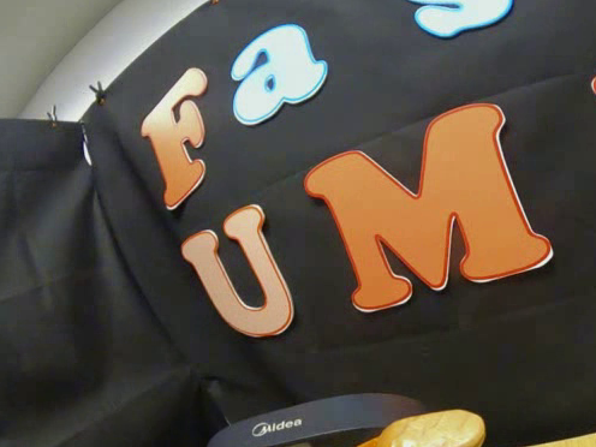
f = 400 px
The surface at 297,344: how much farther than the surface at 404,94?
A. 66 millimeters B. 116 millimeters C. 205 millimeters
C
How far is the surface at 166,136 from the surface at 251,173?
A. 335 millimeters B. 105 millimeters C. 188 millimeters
A
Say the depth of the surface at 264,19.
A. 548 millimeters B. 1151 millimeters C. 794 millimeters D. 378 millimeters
C
